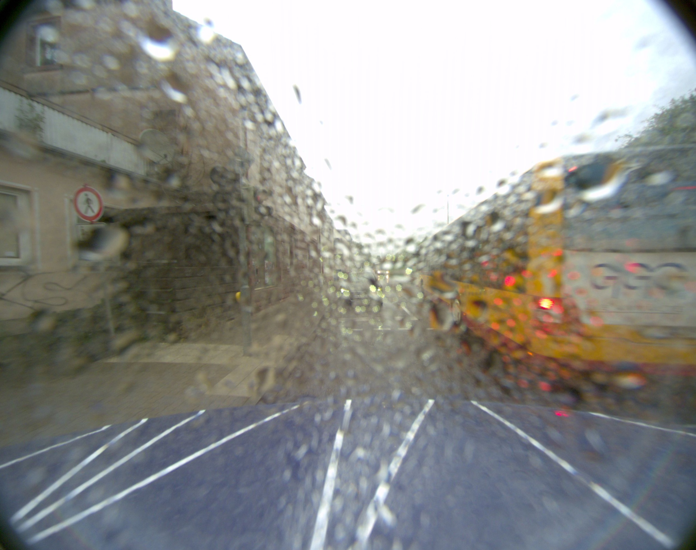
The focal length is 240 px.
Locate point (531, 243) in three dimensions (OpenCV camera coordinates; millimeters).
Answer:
(2043, -383, 2737)

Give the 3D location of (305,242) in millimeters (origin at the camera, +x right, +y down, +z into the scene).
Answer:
(-2685, -2189, 14989)

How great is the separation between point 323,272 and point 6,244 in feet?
50.0

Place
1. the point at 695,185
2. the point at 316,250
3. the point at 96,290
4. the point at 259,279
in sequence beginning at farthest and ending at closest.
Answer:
the point at 316,250 → the point at 259,279 → the point at 96,290 → the point at 695,185

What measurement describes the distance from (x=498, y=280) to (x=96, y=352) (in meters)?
7.66

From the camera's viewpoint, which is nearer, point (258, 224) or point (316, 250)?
point (258, 224)

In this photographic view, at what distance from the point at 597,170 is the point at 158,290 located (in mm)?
7085

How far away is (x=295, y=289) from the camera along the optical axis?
12.5m

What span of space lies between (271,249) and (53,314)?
20.4ft

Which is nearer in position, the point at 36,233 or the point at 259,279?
the point at 36,233

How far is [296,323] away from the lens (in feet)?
24.0

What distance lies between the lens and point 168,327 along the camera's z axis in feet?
17.0

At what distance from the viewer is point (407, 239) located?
169 ft

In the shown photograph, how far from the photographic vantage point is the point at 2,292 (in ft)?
13.5

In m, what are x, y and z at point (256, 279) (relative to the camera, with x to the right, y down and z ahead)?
(-3.26, 0.07, 8.60)

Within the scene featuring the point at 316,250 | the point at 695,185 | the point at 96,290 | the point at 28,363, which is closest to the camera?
the point at 695,185

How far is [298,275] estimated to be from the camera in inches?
521

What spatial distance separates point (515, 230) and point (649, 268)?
1.18 metres

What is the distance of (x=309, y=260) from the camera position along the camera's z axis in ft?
54.4

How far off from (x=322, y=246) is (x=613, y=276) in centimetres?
1940

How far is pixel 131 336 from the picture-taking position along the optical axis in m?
5.41

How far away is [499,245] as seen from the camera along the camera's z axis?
377cm
